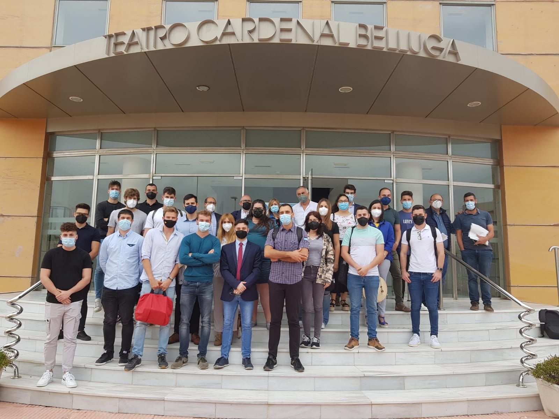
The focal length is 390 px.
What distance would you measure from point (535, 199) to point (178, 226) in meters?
8.20

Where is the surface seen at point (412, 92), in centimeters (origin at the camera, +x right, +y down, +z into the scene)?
(260, -230, 764)

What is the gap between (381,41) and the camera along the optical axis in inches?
239

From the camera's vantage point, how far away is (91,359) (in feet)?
16.7

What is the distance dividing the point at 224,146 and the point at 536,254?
7.56m

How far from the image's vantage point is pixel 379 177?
9062 millimetres

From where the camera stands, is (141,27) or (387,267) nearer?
(387,267)

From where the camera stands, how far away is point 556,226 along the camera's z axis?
29.3 feet

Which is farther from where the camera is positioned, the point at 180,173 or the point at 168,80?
the point at 180,173

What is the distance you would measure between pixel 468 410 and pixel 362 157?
5920mm

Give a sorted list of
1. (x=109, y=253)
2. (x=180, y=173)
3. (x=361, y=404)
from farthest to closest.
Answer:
(x=180, y=173) > (x=109, y=253) > (x=361, y=404)

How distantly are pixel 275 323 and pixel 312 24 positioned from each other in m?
4.43

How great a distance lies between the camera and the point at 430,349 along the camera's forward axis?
17.2ft

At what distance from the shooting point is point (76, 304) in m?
4.72

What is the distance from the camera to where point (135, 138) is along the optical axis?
9266mm

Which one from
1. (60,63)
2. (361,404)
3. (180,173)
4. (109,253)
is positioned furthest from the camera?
(180,173)

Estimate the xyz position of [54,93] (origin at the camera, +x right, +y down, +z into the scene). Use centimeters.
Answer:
(-455, -234, 787)

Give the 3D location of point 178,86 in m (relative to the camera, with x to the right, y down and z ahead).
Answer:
(-1.94, -2.37, 7.48)

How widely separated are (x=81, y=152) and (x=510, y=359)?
31.3 ft

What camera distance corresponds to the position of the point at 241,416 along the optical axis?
412cm

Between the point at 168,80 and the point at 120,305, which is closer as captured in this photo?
the point at 120,305

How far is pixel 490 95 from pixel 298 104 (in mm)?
3813

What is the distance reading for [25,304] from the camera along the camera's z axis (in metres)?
6.63
